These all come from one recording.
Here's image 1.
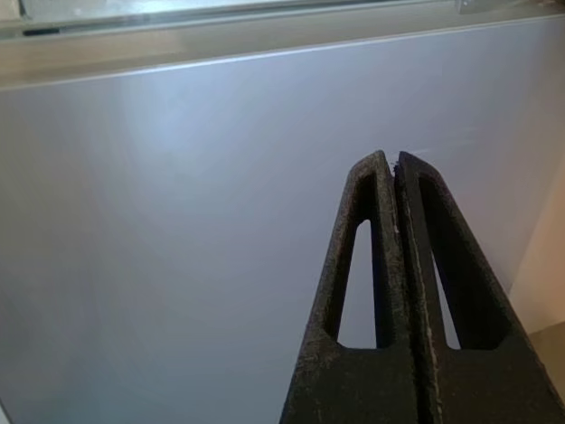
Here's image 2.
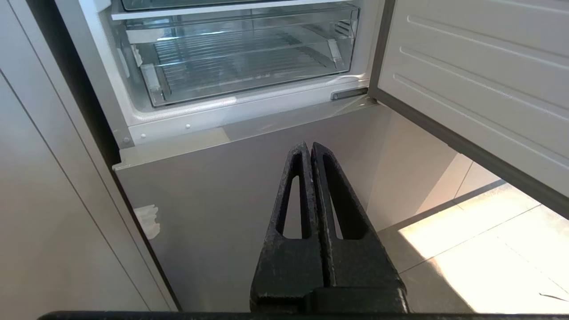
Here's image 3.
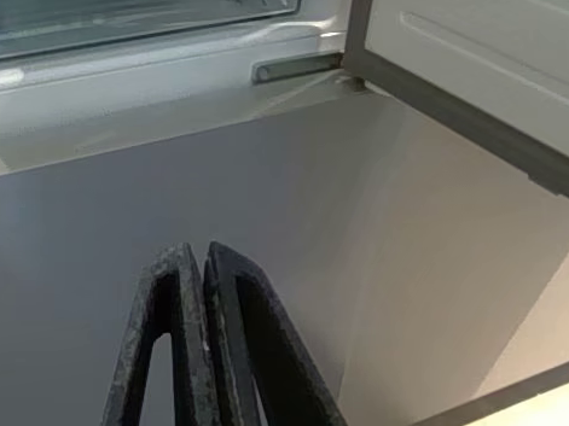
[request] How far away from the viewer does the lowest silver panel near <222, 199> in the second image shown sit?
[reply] 62.3cm.
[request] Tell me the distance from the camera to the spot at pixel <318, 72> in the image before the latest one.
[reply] 64.5cm.
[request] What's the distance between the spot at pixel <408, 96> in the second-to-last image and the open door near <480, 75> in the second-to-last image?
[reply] 14.1cm.
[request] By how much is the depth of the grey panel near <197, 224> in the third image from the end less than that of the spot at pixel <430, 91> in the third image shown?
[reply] 17.9cm.
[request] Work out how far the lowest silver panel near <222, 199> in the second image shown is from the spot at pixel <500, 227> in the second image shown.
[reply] 134.6cm.
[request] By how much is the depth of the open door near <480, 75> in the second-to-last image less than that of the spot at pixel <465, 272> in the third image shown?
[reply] 72.9cm.
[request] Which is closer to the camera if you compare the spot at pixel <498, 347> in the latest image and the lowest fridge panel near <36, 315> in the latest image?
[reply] The lowest fridge panel near <36, 315> in the latest image.
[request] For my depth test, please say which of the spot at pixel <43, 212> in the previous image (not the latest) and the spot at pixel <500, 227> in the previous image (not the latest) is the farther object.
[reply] The spot at pixel <500, 227> in the previous image (not the latest).
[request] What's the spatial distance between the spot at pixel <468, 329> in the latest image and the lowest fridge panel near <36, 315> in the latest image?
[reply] 75.0cm.
